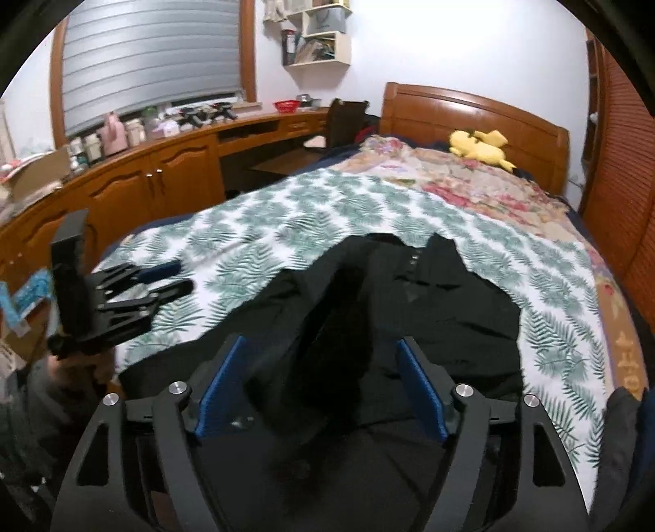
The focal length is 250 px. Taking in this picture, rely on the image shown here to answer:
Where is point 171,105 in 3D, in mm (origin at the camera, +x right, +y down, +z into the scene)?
(-981, -1095, 1177)

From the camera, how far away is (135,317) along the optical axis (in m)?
0.175

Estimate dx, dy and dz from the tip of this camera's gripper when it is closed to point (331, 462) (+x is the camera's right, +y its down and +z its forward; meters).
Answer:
(0.011, 0.167, 0.082)

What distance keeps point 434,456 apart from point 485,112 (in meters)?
1.937

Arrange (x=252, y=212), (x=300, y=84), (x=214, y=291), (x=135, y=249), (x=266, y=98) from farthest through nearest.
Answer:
(x=300, y=84) → (x=266, y=98) → (x=252, y=212) → (x=135, y=249) → (x=214, y=291)

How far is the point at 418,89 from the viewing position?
1411mm

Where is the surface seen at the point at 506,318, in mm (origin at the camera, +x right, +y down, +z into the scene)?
(332, 83, 354)

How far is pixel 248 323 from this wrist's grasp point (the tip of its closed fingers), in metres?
0.266

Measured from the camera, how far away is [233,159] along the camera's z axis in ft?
4.618

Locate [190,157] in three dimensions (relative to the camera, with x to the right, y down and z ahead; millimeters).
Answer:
(-645, -564, 1037)

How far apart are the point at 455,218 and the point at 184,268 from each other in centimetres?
77.8

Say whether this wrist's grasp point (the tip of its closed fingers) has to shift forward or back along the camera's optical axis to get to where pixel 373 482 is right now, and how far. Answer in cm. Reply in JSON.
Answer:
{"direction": "forward", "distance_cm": 5.9}

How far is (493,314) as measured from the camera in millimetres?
368

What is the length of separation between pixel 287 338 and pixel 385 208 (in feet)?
1.797

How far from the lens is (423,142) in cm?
153.1

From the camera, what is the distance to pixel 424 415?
0.236 feet

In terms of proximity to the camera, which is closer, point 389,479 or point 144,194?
point 389,479

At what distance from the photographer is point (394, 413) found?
24.7cm

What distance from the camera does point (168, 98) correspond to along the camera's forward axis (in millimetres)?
1114

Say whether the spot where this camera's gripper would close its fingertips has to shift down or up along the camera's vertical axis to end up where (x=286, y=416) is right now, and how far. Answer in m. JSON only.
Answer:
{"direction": "down", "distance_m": 0.130}

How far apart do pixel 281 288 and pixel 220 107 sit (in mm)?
1453

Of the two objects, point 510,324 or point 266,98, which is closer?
point 510,324

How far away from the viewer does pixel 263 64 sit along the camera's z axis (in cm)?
149.1

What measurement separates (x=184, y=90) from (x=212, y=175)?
0.774 m

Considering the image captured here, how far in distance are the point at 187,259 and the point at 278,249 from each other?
8.12 inches

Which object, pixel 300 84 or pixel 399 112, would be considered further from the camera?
pixel 300 84

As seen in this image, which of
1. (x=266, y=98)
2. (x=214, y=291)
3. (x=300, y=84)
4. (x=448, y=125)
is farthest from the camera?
(x=300, y=84)
